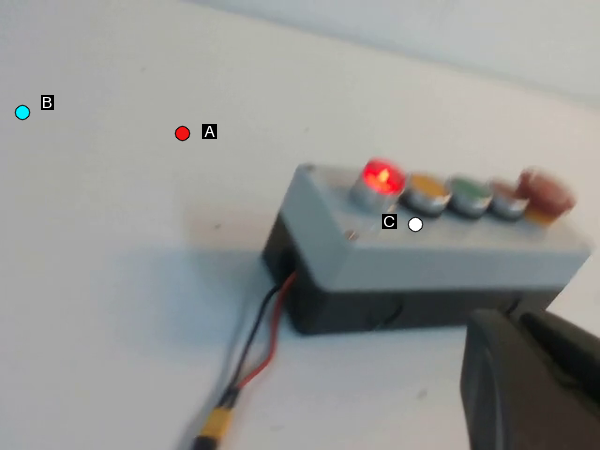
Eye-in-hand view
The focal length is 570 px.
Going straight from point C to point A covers 22 cm.
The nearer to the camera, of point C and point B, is point C.
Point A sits 45 cm from the camera.
